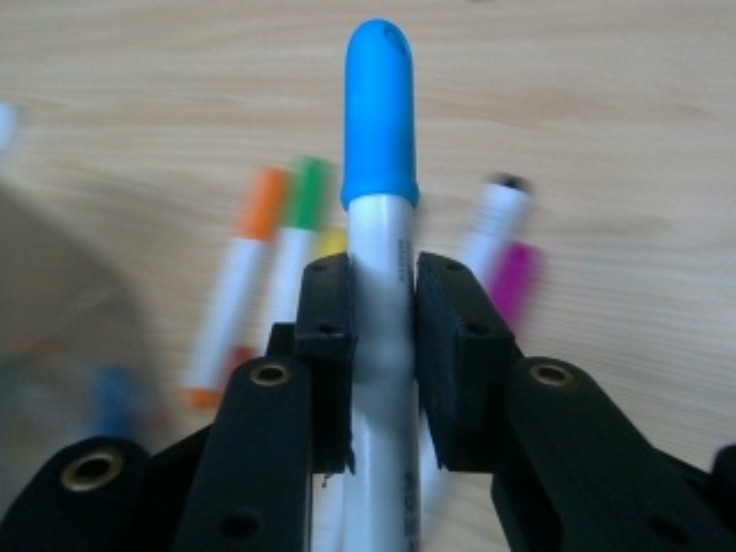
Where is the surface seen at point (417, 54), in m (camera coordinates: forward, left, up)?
(0.299, -0.029, 0.132)

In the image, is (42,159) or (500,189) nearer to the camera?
(500,189)

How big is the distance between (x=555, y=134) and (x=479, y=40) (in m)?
0.08

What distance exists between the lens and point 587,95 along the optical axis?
0.839 ft

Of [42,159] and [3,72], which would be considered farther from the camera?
[3,72]

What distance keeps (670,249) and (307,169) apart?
0.17 m

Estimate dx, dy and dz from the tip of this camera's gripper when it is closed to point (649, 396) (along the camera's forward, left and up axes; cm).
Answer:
(8.3, -10.5, -3.9)

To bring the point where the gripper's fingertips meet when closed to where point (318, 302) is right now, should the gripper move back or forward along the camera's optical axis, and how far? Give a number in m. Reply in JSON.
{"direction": "back", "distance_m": 0.025}

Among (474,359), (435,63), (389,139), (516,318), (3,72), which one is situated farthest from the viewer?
(3,72)

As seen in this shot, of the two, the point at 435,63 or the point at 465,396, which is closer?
the point at 465,396

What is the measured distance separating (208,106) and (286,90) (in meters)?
0.06

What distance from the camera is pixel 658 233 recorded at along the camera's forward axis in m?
0.22

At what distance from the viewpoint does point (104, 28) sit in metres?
0.42

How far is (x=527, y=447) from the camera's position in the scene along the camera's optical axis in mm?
65

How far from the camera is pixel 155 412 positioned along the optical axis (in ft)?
0.82

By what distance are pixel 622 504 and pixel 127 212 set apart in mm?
328

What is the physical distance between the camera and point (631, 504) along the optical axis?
0.171 ft

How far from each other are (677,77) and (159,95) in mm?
322

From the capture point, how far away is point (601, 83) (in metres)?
0.26

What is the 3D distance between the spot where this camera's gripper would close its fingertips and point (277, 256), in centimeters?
16.5

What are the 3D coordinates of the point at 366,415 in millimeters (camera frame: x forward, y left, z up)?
(91, 0, -25)

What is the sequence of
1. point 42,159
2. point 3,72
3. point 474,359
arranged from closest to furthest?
point 474,359
point 42,159
point 3,72

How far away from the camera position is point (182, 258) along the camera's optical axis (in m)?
0.29

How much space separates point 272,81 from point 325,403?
0.965 feet

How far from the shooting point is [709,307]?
20.3 cm

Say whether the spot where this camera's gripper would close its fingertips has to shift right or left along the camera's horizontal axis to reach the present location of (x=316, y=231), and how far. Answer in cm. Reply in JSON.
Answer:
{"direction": "left", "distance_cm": 2.8}

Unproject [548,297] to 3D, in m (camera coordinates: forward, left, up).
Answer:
(0.221, -0.077, -0.009)
